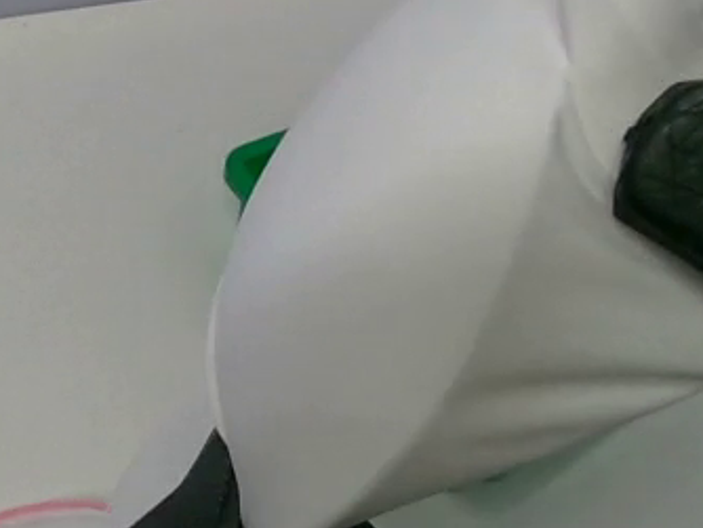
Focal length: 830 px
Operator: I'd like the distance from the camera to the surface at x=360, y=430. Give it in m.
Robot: approximately 0.091 metres
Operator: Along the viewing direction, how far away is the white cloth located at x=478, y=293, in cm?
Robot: approximately 8.4 centimetres
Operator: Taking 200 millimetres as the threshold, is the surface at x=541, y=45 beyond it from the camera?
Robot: no
